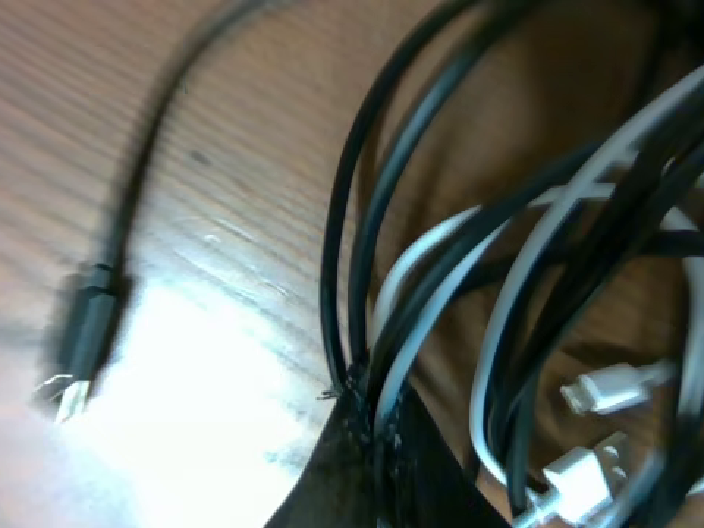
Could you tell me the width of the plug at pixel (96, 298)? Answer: 0.7 inches
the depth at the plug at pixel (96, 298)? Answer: 5.3 inches
